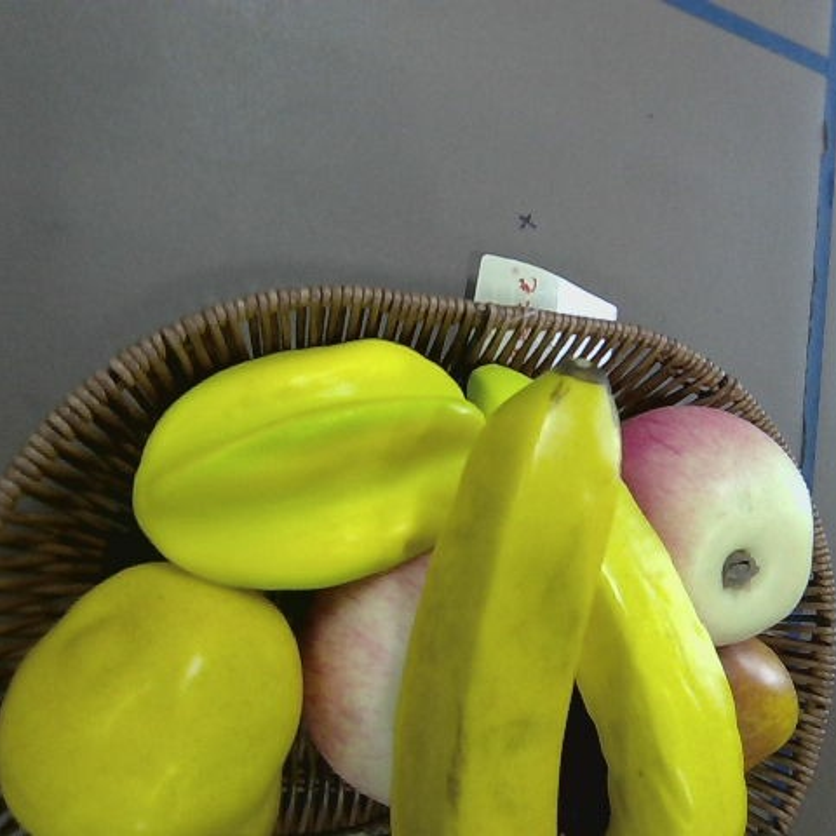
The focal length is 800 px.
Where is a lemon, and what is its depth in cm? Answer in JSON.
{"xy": [147, 706], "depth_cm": 18.9}
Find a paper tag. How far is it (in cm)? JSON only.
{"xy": [544, 288], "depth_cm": 31.5}
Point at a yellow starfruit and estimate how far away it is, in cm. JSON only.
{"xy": [302, 462], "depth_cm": 21.2}
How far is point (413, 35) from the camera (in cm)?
31.1
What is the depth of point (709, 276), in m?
0.365
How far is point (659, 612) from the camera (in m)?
0.228
